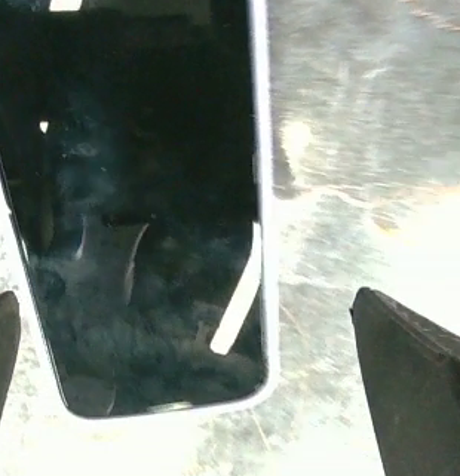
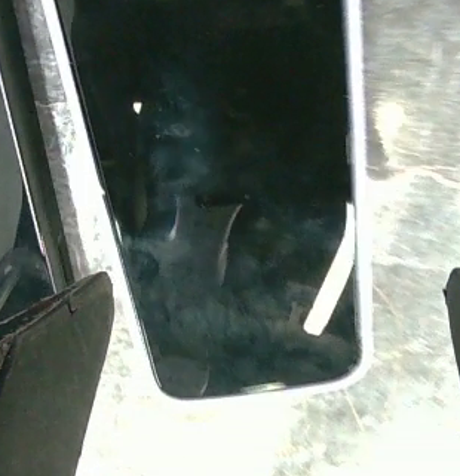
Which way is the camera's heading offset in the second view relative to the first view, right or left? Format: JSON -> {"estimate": "left"}
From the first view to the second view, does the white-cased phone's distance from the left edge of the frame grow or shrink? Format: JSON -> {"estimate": "grow"}
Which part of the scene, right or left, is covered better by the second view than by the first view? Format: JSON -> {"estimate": "left"}
